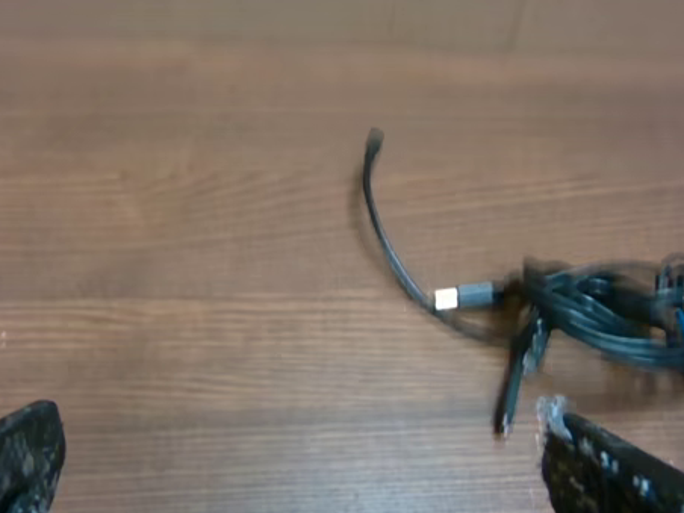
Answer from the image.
Question: Camera-to-surface at (666,150) range in centimetres? Round it. Say it as you would aloud.
Answer: Forty-five centimetres

Question: between the surface at (55,99) and the surface at (347,489) which is further from camera
Answer: The surface at (55,99)

Question: Any idea how far the surface at (64,235) is from the surface at (55,99) in centimetres? Round it. Say it as you would aloud.
Answer: Nineteen centimetres

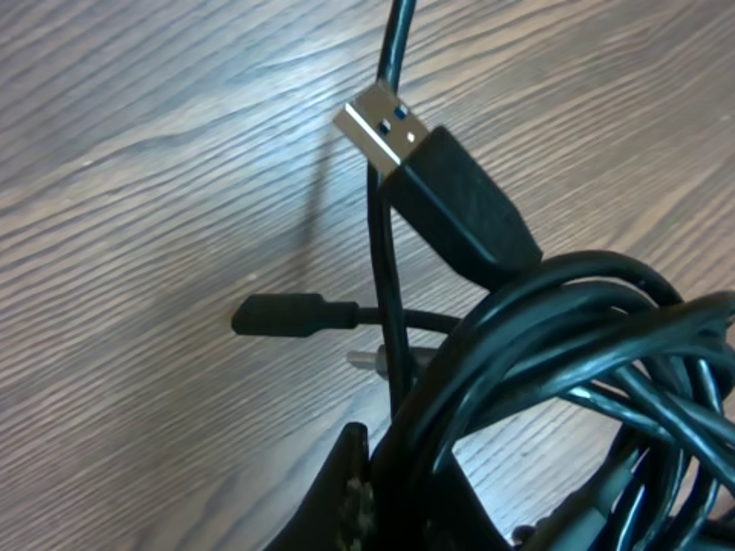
Question: Camera-to-surface at (202,404) range in centimetres? Round it. Say it as you would aloud.
Answer: Twenty-five centimetres

Question: Any idea how far the surface at (202,404) is from the surface at (58,302) in centimetres? Round it. Say it as you would aloud.
Answer: Eight centimetres

